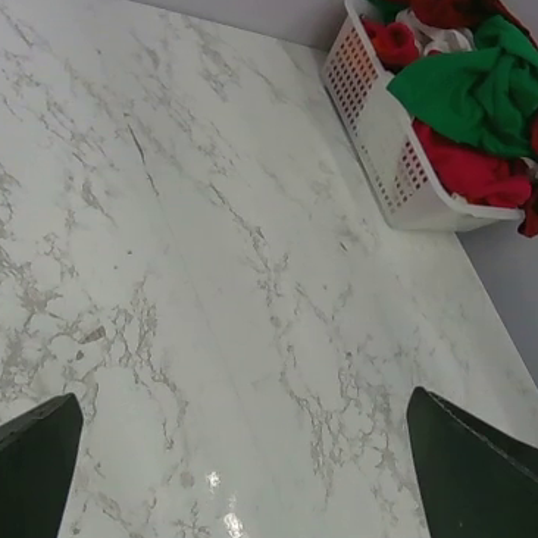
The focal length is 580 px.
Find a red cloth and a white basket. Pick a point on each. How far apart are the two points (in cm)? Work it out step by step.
Red cloth: at (393, 41), depth ≈ 74.0 cm
White basket: at (412, 199), depth ≈ 72.8 cm
Difference across the image ≈ 20.8 cm
Depth difference = 74.0 - 72.8 = 1.2 cm
Total distance = √(difference across the image² + depth difference²) = √(20.8² + 1.2²) = 20.8 cm
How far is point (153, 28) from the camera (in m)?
0.671
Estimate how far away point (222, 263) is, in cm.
57.1
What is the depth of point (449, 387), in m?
0.707
